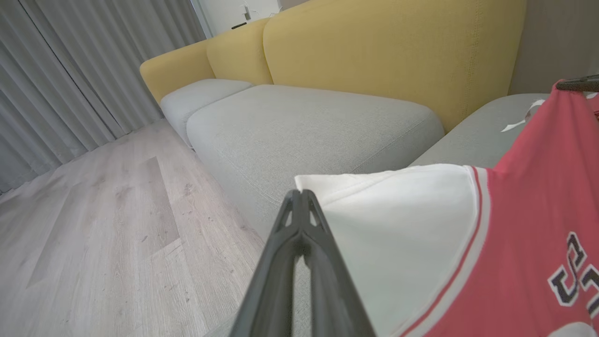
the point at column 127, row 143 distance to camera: 237 cm.
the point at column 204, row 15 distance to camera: 250 cm.
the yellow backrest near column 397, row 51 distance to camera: 68 cm.
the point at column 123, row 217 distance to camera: 121 cm.
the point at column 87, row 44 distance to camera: 225 cm.
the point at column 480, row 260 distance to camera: 16 cm.
